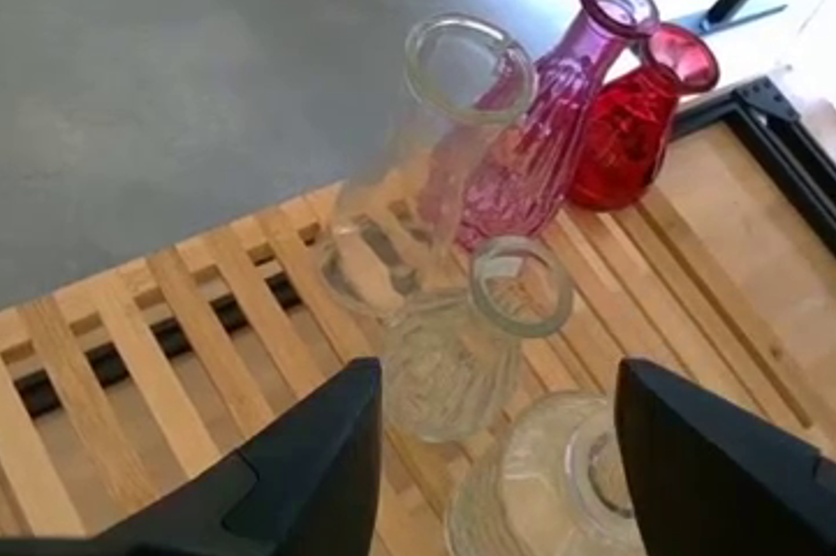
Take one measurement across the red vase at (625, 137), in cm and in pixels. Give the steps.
Physical span ≈ 10.8 cm
Edge pixels: (582, 205), (692, 34)
Apparent span = √((692 - 582)² + (205 - 34)²) = 203 px
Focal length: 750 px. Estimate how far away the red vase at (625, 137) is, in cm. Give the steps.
Depth = focal length · physical span / apparent span = 750 · 10.8 / 203 = 39.9 cm
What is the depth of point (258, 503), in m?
0.063
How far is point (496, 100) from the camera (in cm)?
26.0
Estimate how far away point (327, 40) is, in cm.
186.5
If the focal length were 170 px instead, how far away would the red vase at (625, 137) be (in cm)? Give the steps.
Depth = focal length · physical span / apparent span = 170 · 10.8 / 203 = 9.0 cm
